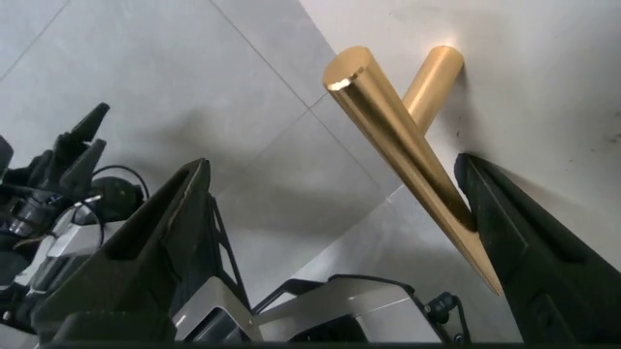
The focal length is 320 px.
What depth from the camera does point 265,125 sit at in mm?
684

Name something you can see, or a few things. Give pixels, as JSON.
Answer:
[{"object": "brass handle", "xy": [408, 145]}]

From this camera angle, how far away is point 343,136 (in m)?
0.734

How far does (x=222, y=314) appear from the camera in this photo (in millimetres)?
353

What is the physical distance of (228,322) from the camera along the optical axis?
35.2 centimetres

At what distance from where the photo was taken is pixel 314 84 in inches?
25.54

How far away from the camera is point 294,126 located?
0.697 metres

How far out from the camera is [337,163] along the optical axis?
0.780 metres
